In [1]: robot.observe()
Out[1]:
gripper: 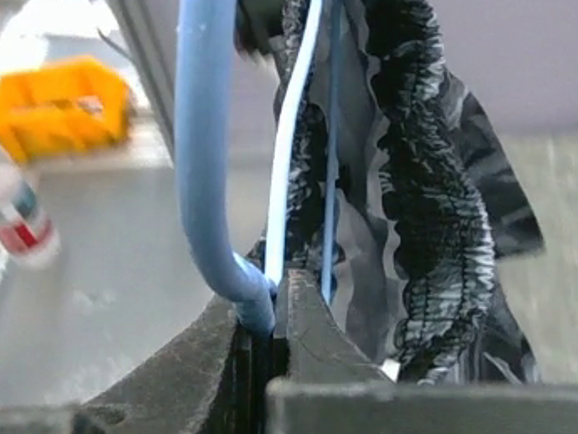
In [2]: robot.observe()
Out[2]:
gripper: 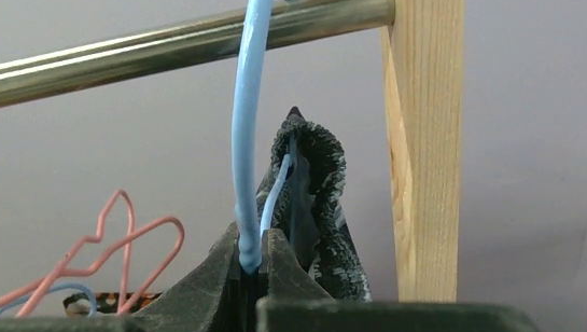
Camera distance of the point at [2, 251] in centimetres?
56.1
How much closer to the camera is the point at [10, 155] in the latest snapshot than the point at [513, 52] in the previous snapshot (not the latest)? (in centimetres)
36.9
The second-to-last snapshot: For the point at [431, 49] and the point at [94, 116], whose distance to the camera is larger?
point at [94, 116]
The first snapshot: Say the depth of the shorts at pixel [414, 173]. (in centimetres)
23.4
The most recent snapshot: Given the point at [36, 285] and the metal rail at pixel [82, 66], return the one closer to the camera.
metal rail at pixel [82, 66]
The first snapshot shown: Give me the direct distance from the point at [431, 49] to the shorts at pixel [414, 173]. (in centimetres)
4.0
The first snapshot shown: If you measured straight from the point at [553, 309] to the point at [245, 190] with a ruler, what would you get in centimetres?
39.8
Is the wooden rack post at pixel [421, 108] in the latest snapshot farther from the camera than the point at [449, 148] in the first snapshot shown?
no
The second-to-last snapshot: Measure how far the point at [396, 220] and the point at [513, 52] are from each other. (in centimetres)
68.8
